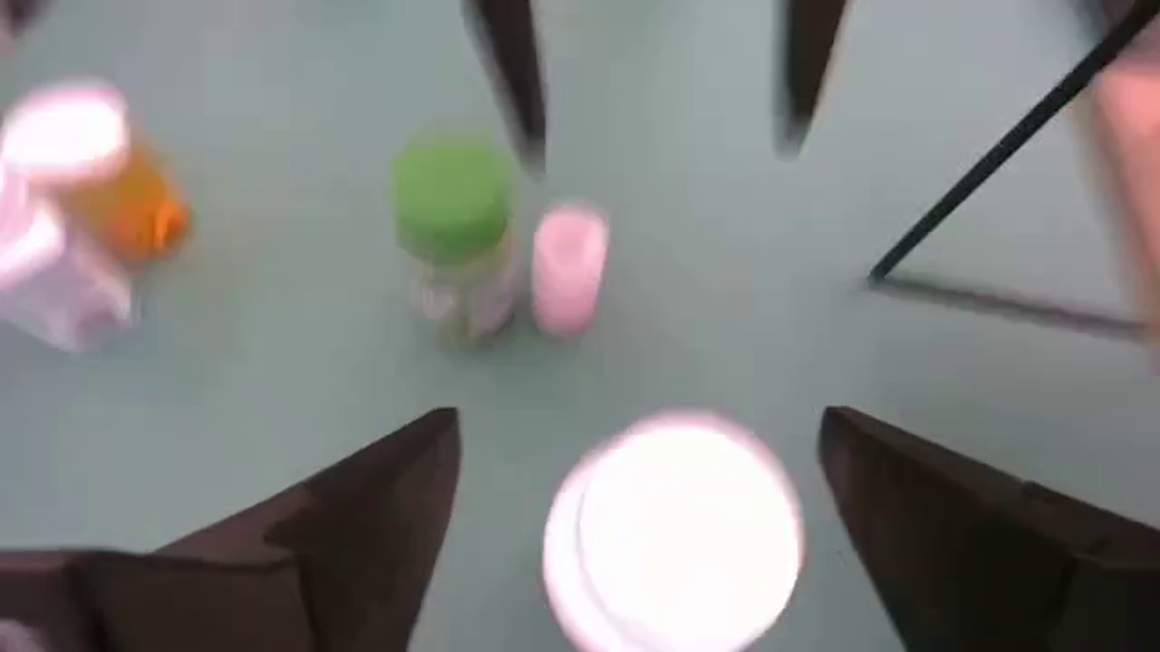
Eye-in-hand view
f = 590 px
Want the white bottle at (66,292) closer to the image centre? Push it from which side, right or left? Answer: left
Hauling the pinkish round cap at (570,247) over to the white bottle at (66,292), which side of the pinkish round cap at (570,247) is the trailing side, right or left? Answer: right
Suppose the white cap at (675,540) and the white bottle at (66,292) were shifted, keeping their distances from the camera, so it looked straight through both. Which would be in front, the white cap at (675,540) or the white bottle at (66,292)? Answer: the white cap
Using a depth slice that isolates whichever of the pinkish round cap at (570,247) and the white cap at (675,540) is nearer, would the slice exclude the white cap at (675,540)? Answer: no
